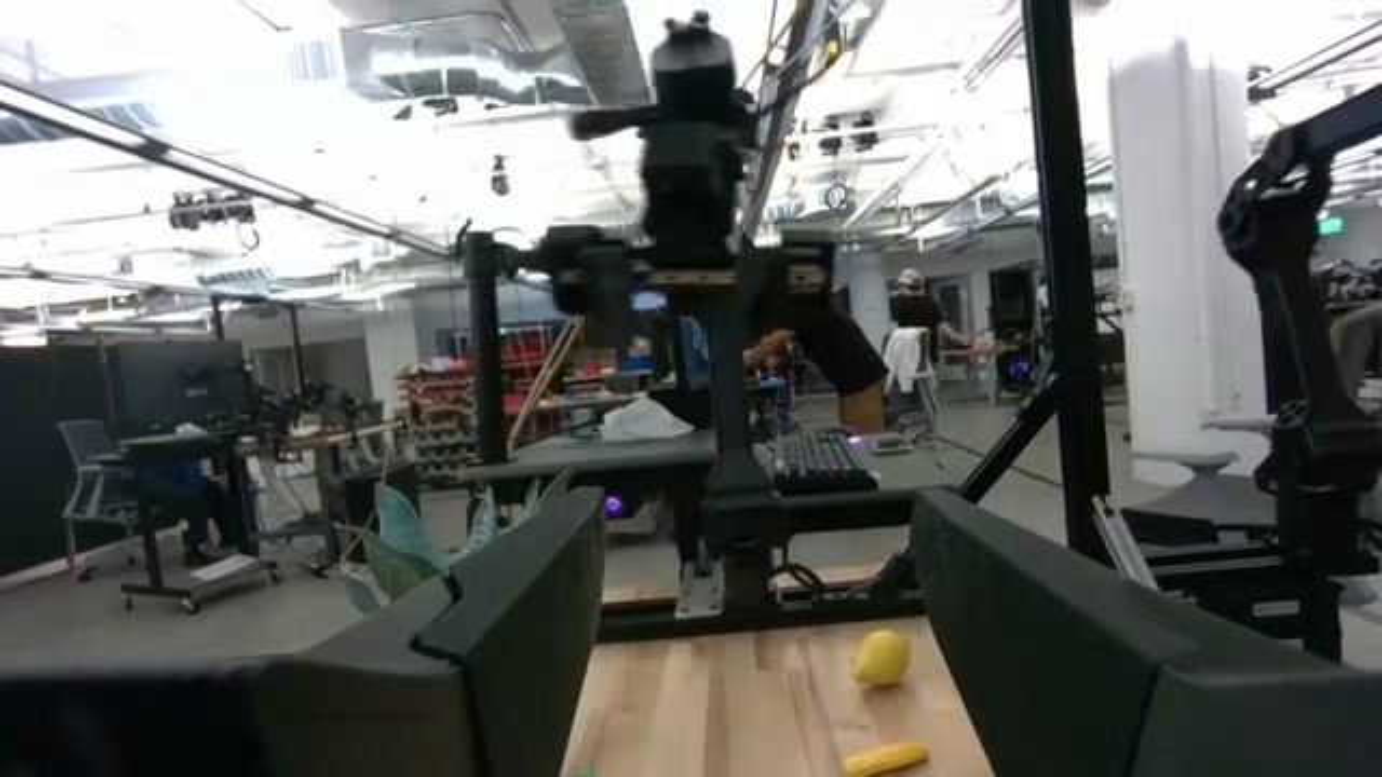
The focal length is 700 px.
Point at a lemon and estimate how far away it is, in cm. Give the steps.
Pixel: (886, 648)
Opposite edges: (854, 659), (908, 659)
Size in pixels = 908 - 854 = 54 px
Actual size ~ 4.3 cm
Distance from the camera = focal length * actual size / size in pixels = 700 * 4.3 / 54 = 55.7 cm
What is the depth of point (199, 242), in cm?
462.0
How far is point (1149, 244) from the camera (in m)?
3.203
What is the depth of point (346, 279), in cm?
480.3
